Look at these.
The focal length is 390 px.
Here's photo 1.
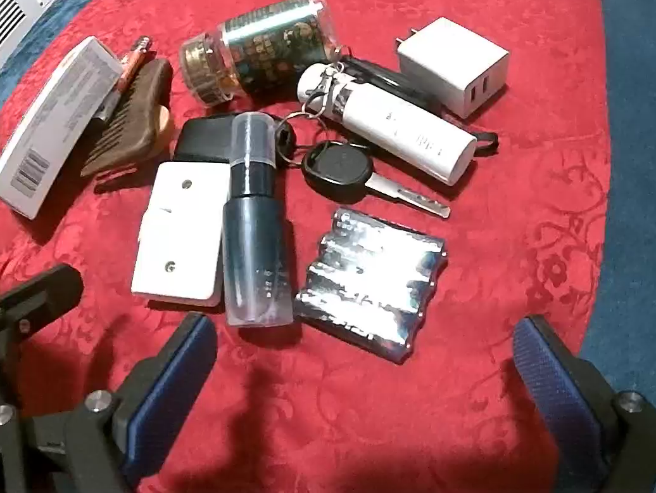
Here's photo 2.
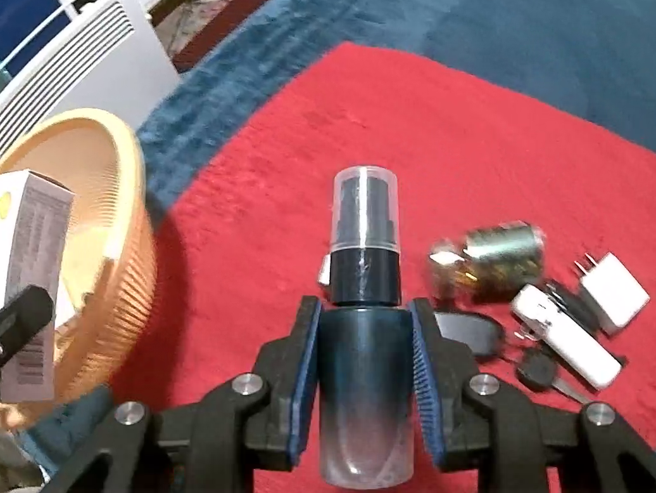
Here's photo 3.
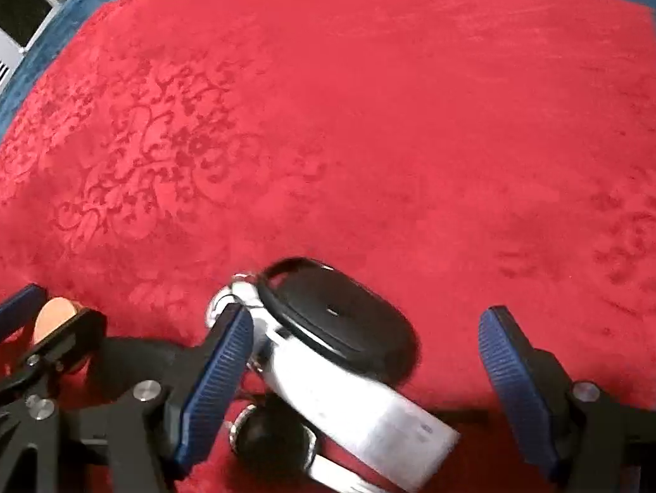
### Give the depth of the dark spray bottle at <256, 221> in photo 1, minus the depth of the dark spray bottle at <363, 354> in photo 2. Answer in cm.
4.7

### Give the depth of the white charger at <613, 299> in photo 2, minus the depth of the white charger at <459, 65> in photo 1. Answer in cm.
5.9

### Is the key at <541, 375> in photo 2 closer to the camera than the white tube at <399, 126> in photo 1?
No.

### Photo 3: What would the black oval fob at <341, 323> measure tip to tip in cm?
6.1

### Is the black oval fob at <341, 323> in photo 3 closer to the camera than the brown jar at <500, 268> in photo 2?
Yes.

